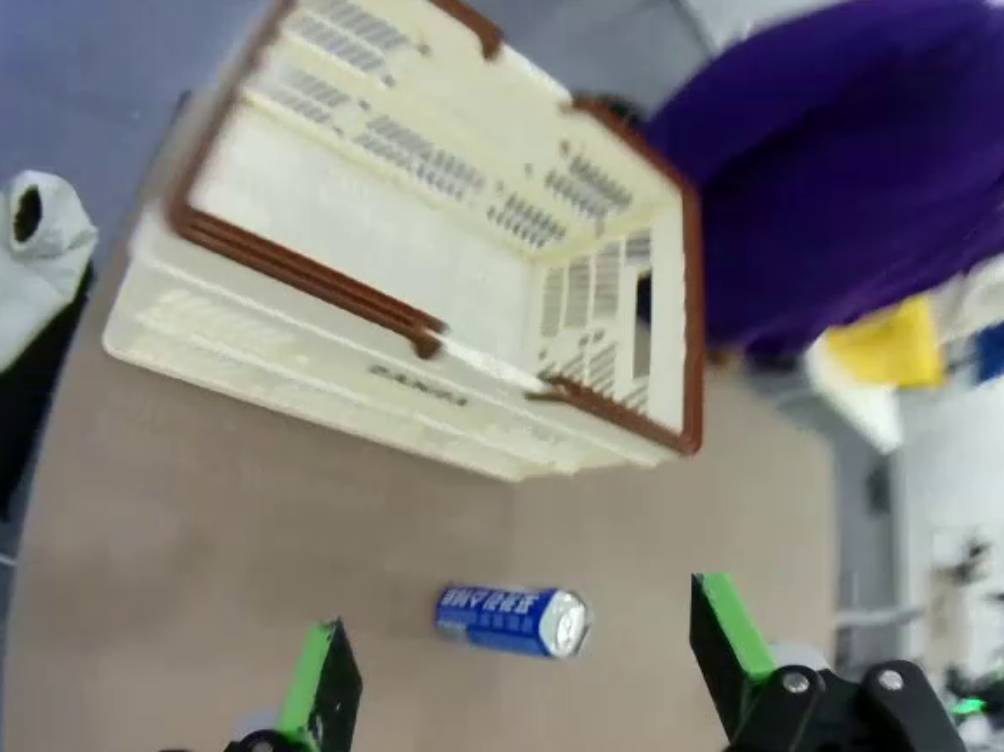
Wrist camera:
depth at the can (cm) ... 43
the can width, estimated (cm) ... 5
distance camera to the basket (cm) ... 26
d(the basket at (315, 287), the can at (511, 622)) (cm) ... 28
